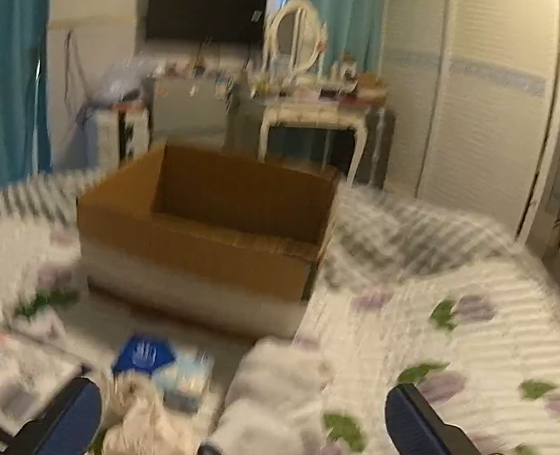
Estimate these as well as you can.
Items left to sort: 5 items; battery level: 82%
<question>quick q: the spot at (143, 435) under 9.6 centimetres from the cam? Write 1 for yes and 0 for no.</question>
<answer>0</answer>
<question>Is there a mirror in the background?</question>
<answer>Yes, there is a mirror in the background.</answer>
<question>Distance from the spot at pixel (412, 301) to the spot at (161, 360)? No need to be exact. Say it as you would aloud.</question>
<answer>twenty-seven centimetres</answer>
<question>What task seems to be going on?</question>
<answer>Probably tidying up items on a bed</answer>
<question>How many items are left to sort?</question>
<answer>There are 5 items left to sort.</answer>
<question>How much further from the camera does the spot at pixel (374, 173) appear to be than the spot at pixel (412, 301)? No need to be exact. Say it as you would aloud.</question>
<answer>two hundred fifteen centimetres</answer>
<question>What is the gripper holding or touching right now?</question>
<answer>The gripper doesn't appear to be holding anything.</answer>
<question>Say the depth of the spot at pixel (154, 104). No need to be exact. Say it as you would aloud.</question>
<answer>one hundred sixty-seven centimetres</answer>
